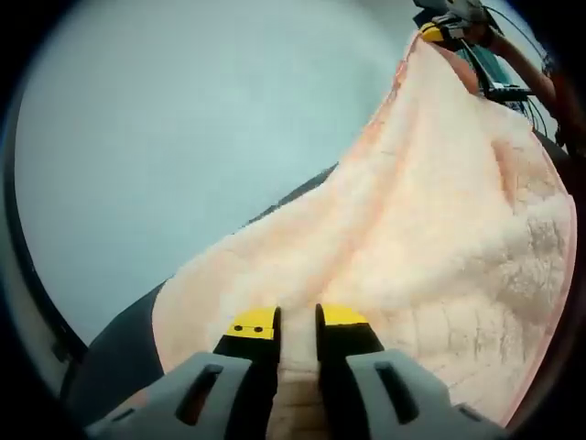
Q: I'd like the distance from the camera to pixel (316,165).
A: 0.641 metres
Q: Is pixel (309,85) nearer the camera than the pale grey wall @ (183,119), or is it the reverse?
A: The pale grey wall @ (183,119)
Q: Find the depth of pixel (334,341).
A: 0.073 metres
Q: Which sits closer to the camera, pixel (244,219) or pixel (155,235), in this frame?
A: Pixel (155,235)
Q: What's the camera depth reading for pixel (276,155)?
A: 0.549 metres
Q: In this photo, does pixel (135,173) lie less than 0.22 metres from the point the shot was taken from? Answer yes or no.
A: No
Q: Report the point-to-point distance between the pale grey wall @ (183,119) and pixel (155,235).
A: 0.294 metres
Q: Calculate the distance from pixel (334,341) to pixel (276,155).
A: 0.542 metres
